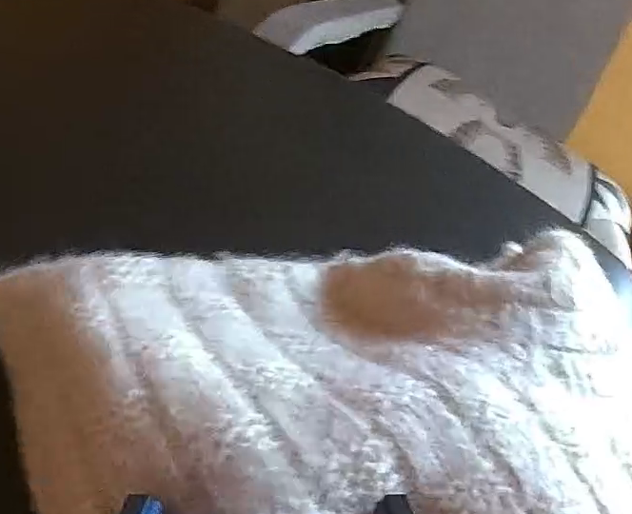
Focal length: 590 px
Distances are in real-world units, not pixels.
[request] I want to know how far the spot at (x=357, y=464) is from the spot at (x=485, y=6). A rough figure will do. Use a full sentence.
[reply] The actual distance between the spot at (x=357, y=464) and the spot at (x=485, y=6) is close to 42 in.
[request] From where this photo was taken, how far away is the spot at (x=357, y=464)? A rough figure will do. Use a full sentence.
[reply] The z-distance from the camera to the spot at (x=357, y=464) is 5 in.
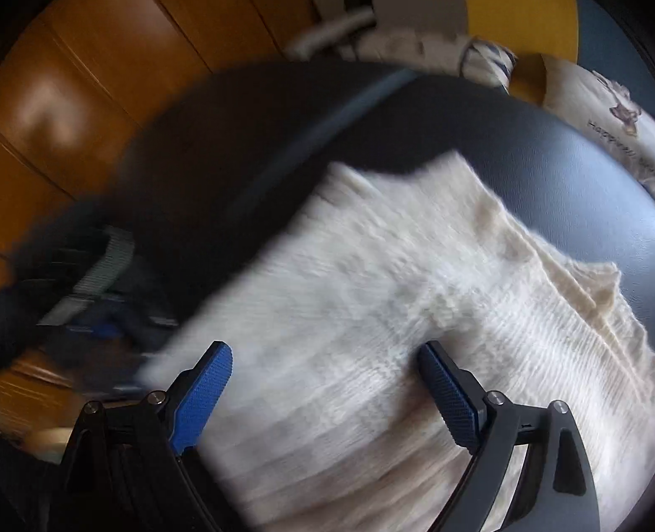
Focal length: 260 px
[request] I want to know how far the spot at (x=418, y=419) is from the spot at (x=403, y=278). A rough figure will do. Use a full sentence.
[reply] The actual distance between the spot at (x=418, y=419) and the spot at (x=403, y=278) is close to 3 in.
[request] From where this photo was taken, how far away is the spot at (x=347, y=304)? A rough figure will do. Use a full sentence.
[reply] The z-distance from the camera to the spot at (x=347, y=304) is 5 in.
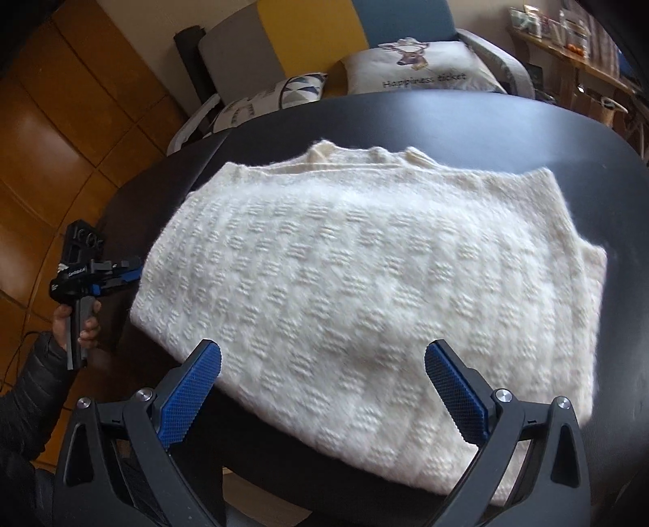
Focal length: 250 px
[request] I want to know how far the spot at (x=425, y=213) is from the spot at (x=166, y=131). A rough figure will do. Use a full sentence.
[reply] The actual distance between the spot at (x=425, y=213) and the spot at (x=166, y=131) is close to 70 in.
[request] From where this photo was taken, how far away is the spot at (x=527, y=182)? A rough figure will do. Use a full sentence.
[reply] The z-distance from the camera to the spot at (x=527, y=182) is 6 in.
